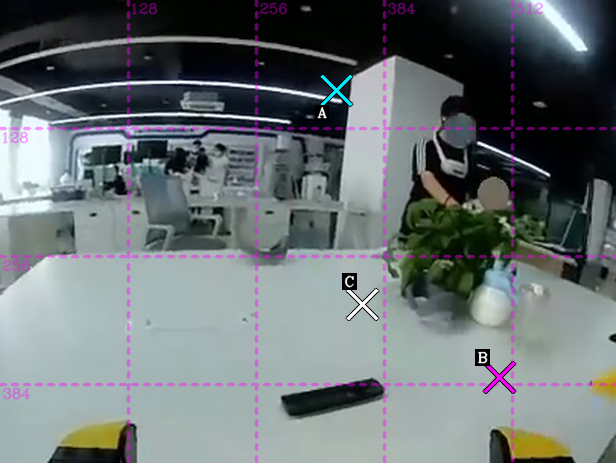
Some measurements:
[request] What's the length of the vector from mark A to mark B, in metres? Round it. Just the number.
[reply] 4.9
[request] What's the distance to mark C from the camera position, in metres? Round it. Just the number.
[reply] 0.8
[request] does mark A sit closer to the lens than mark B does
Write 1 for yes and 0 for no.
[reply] 0
